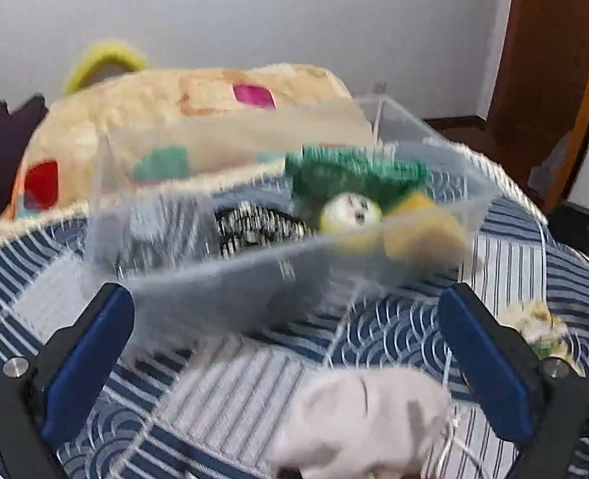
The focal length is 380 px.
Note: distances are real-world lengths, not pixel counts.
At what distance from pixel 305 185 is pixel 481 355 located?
0.652ft

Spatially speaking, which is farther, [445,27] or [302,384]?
[445,27]

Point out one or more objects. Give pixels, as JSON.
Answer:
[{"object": "clear box", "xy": [286, 214]}]

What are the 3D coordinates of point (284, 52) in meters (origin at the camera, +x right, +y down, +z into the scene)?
(-0.042, -0.794, 1.492)

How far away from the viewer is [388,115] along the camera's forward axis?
1.071 feet

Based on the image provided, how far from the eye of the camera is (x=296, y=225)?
27.2cm

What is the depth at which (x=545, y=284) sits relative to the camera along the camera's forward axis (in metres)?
0.248

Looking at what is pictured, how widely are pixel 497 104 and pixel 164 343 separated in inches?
94.63

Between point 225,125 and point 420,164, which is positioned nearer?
point 420,164

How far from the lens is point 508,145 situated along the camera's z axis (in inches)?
78.98

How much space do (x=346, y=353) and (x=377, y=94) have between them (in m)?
1.821

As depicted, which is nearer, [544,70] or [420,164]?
[420,164]

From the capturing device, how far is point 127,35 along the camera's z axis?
3.914ft

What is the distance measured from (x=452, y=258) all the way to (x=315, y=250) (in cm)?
12.6

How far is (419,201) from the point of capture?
234mm

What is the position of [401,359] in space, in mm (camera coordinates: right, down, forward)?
(64, 74, 218)

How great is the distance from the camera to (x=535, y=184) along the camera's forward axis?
5.233 ft

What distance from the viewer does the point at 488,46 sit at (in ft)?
6.205
